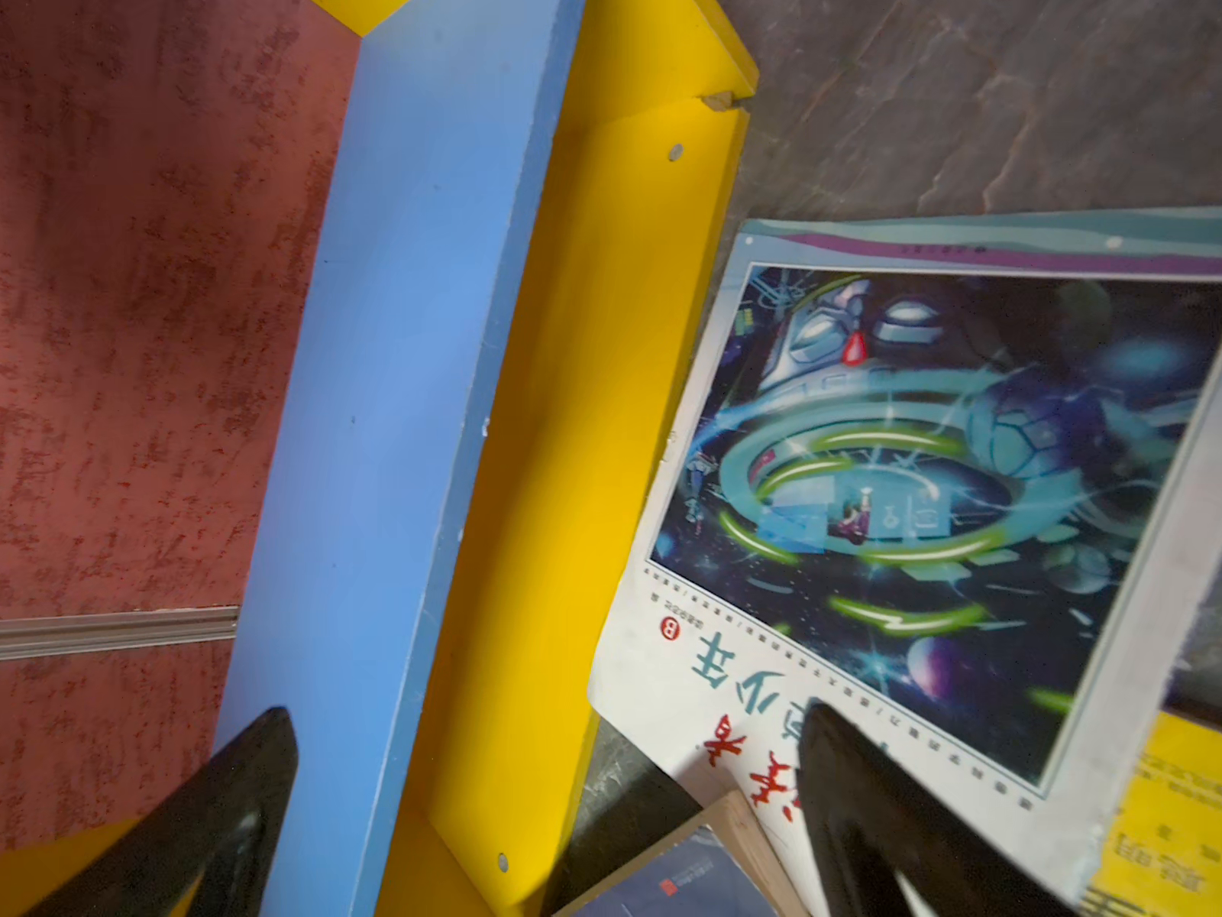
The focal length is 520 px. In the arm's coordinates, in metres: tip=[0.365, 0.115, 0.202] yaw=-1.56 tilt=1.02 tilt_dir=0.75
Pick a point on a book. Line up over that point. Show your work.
Book: at (973, 428)
Where the gripper would land: (847, 644)
Gap right in the image ≈ 0.050 m
Gap up in the image ≈ 0.076 m
Image right, in the arm's axes = (cos(yaw), sin(yaw)) = (cos(-1.56), sin(-1.56)) = (0.011, -1.000)
Image up, in the arm's axes = (-sin(yaw), cos(yaw)) = (1.000, 0.011)
Move = gap right × image right + gap up × image up = 0.050 × (0.011, -1.000) + 0.076 × (1.000, 0.011) = (0.077, -0.049) m
Target = tip + move = (0.365, 0.115) + (0.077, -0.049) = (0.442, 0.066) m
Length of the move = √(0.077² + (-0.049)²) = 0.091 m
Lined up before the move (within 0.02 m)? 0.091 ≥ 0.02, so no
